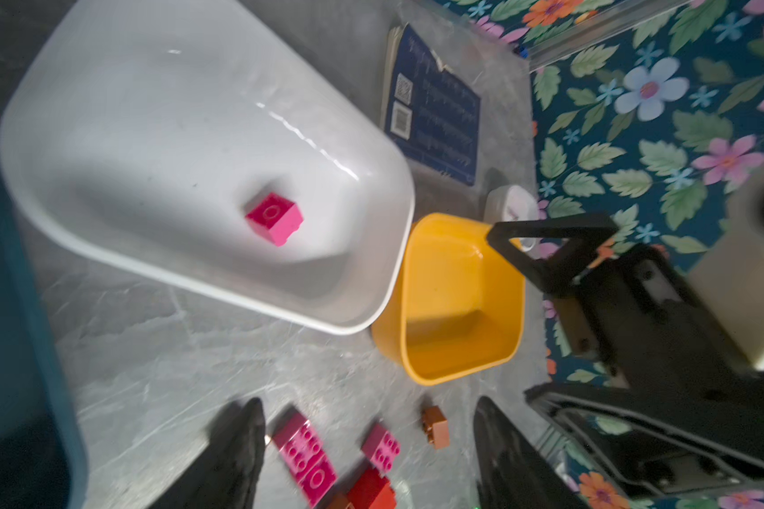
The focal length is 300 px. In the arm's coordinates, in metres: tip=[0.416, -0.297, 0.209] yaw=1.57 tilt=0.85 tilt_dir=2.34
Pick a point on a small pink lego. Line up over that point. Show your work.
Small pink lego: pixel (275, 218)
Where the gripper would land: (226, 326)
Error right in the image ~ 0.024 m
Error up in the image ~ 0.081 m
Image right, in the arm's axes = (cos(yaw), sin(yaw)) = (cos(1.57), sin(1.57)) = (0.001, 1.000)
Image up, in the arm's axes = (-sin(yaw), cos(yaw)) = (-1.000, 0.001)
Move = error right * image right + error up * image up = 0.024 * (0.001, 1.000) + 0.081 * (-1.000, 0.001) = (-0.081, 0.024) m
New position = tip + move = (0.416, -0.297) + (-0.081, 0.024) = (0.335, -0.273) m
Distance to move = sqrt((-0.081)**2 + 0.024**2) = 0.084 m
Already lined up (within 0.02 m)? 0.084 >= 0.02, so no
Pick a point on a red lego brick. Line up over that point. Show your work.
Red lego brick: pixel (376, 483)
Where the gripper would land: (226, 326)
Error right in the image ~ 0.147 m
Error up in the image ~ -0.167 m
Image right, in the arm's axes = (cos(yaw), sin(yaw)) = (cos(1.57), sin(1.57)) = (0.001, 1.000)
Image up, in the arm's axes = (-sin(yaw), cos(yaw)) = (-1.000, 0.001)
Move = error right * image right + error up * image up = 0.147 * (0.001, 1.000) + (-0.167) * (-1.000, 0.001) = (0.167, 0.147) m
New position = tip + move = (0.416, -0.297) + (0.167, 0.147) = (0.583, -0.150) m
Distance to move = sqrt(0.167**2 + 0.147**2) = 0.222 m
Already lined up (within 0.02 m)? 0.222 >= 0.02, so no
